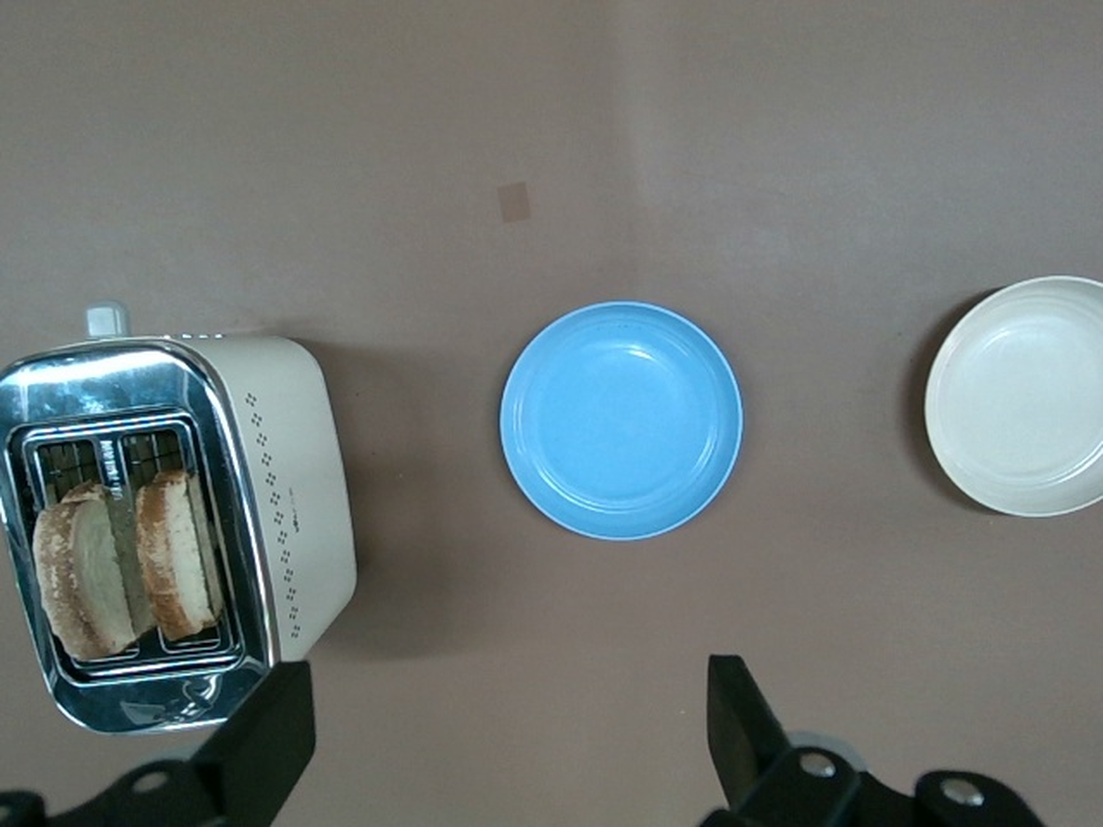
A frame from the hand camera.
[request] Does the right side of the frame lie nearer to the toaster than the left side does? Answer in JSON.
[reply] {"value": "no"}
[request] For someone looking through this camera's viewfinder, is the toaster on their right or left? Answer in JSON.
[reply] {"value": "left"}
